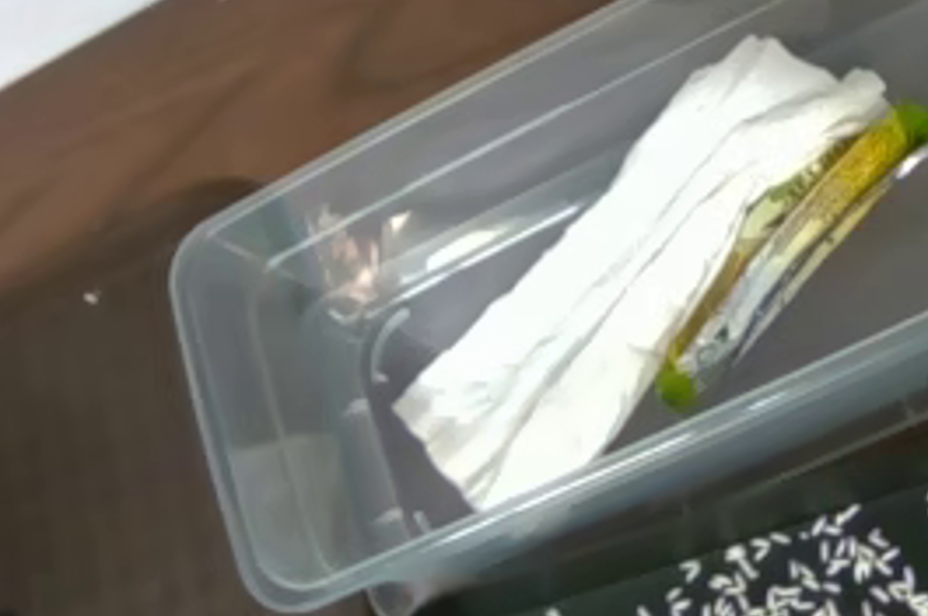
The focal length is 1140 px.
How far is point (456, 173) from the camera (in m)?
0.405
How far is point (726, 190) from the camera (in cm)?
38.7
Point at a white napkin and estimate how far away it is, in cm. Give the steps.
Location: (516, 404)
Edges: (453, 476), (819, 72)
Apparent span = √((819 - 453)² + (476 - 72)²) = 545 px
Actual span ≈ 19.3 cm
Distance = focal length · actual span / apparent span = 1140 · 19.3 / 545 = 40.4 cm
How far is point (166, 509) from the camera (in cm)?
46.3
